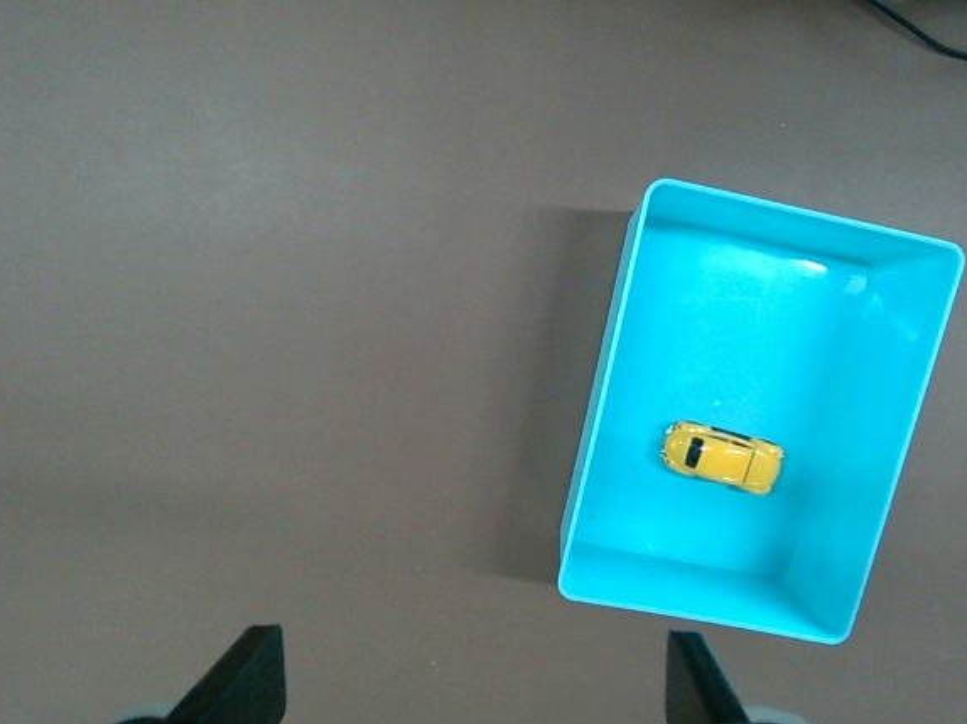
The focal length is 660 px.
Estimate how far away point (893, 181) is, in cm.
55.7
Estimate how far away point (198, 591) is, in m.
0.602
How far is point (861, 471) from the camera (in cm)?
50.8
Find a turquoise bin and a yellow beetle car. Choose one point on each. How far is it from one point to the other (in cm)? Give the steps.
Turquoise bin: pixel (783, 324), depth ≈ 57.4 cm
Yellow beetle car: pixel (701, 451), depth ≈ 55.0 cm
Gap in the image plane ≈ 13.6 cm
Depth gap = 57.4 - 55.0 = 2.4 cm
Total distance = √(gap in the image plane² + depth gap²) = √(13.6² + 2.4²) = 13.8 cm
